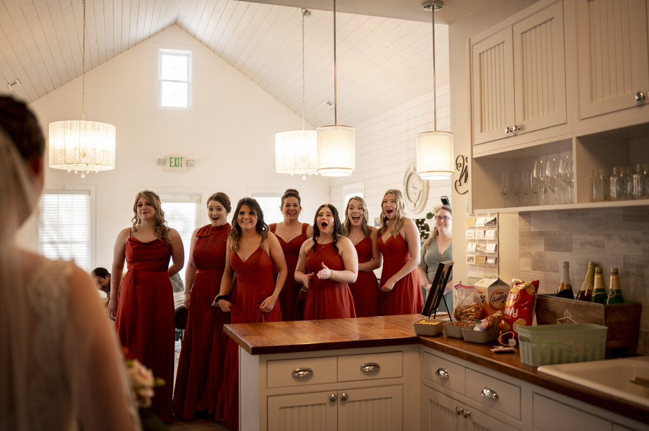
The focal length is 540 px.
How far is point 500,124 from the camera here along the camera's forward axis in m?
2.77

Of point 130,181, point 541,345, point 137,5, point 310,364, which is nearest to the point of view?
point 541,345

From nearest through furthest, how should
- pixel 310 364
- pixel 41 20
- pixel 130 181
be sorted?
pixel 310 364, pixel 41 20, pixel 130 181

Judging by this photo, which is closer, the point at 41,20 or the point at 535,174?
the point at 535,174

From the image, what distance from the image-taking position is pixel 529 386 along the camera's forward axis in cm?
203

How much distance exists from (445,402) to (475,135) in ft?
4.59

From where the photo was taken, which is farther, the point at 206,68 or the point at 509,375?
the point at 206,68

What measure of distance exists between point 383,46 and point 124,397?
5811mm

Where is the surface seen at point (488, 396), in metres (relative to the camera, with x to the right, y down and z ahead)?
(0.67, 0.74, 2.23)

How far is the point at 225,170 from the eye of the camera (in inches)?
356

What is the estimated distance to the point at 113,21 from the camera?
702 cm

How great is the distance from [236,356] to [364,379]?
58.4 inches

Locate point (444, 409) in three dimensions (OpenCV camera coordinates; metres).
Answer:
(0.56, 0.90, 2.54)

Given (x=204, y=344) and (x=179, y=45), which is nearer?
(x=204, y=344)

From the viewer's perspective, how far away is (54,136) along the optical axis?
19.5 feet

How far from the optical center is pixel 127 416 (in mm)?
1008

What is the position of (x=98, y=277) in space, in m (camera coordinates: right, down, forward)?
(-1.96, 0.54, 4.73)

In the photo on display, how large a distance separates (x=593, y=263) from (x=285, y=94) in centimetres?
721

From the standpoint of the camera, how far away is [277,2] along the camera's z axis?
346 centimetres

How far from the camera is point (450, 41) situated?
3.72 metres

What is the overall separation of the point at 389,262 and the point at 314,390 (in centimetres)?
203

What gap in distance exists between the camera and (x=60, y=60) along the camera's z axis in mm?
7203

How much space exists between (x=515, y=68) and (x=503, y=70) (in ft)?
0.35
